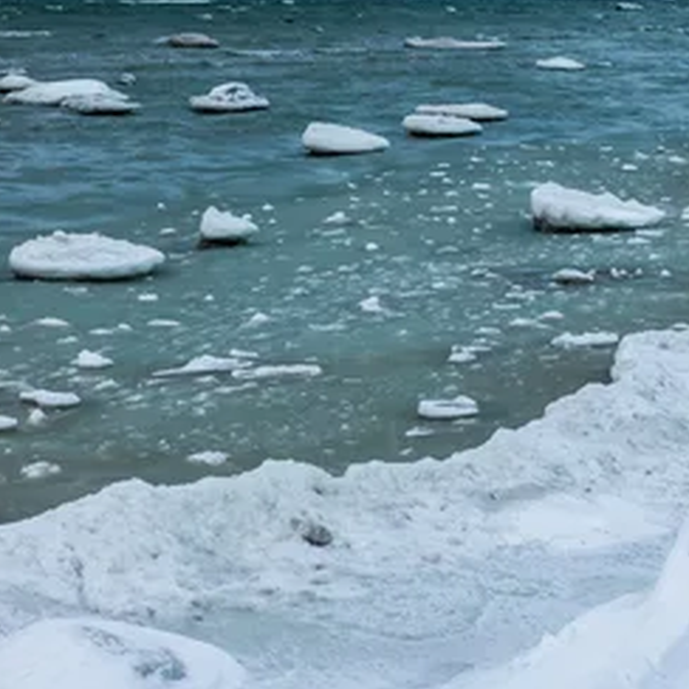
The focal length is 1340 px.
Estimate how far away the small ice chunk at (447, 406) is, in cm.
770.3
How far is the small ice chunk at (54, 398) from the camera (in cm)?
789.1
